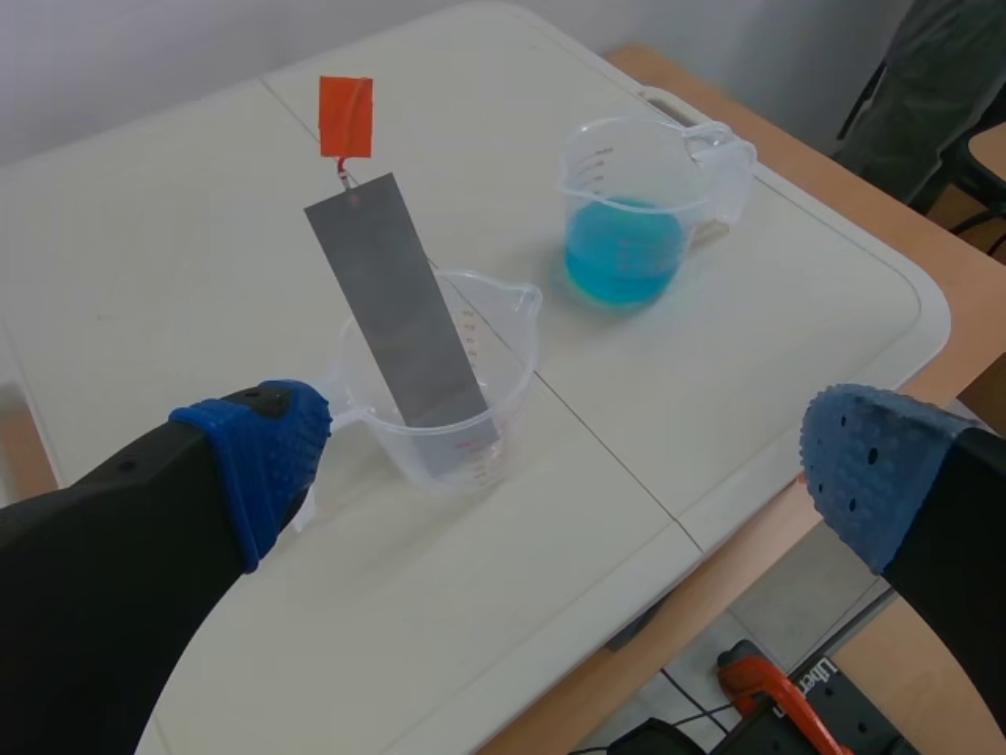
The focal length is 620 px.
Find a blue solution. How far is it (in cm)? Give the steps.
Pixel: (623, 252)
Edge pixels: (566, 246), (678, 264)
Apparent size = sqrt((678 - 566)^2 + (264 - 246)^2) = 113 px
Actual size: about 7.1 cm
Depth = focal length * actual size / apparent size = 620 * 7.1 / 113 = 39.0 cm
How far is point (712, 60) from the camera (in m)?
1.176
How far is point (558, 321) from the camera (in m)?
0.398
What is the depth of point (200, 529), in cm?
8.3
